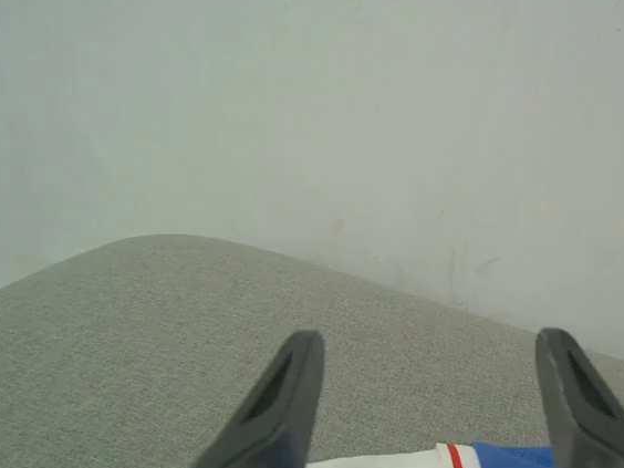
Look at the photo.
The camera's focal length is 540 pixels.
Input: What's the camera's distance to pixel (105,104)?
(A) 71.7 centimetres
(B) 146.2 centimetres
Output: A
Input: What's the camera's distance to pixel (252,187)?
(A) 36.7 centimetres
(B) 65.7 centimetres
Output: B
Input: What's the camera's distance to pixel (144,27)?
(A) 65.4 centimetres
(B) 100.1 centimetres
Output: A
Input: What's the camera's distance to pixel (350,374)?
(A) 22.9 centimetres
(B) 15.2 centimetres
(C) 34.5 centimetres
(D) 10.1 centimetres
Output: C
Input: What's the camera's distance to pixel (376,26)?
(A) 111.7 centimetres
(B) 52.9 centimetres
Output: B
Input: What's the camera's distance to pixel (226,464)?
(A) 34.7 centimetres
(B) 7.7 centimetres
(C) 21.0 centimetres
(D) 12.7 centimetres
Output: B
